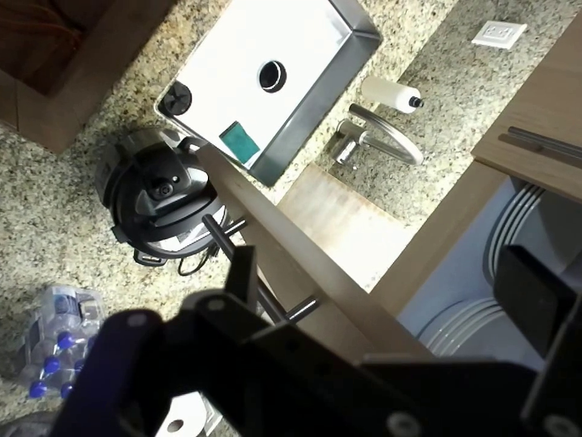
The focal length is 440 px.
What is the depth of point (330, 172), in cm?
124.3
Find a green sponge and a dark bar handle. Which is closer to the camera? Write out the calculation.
Green sponge: at (234, 137), depth ≈ 125.7 cm
Dark bar handle: at (562, 147), depth ≈ 55.7 cm
Comparison: 55.7 < 125.7
Answer: dark bar handle
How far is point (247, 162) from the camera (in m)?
1.305
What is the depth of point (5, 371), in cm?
99.5
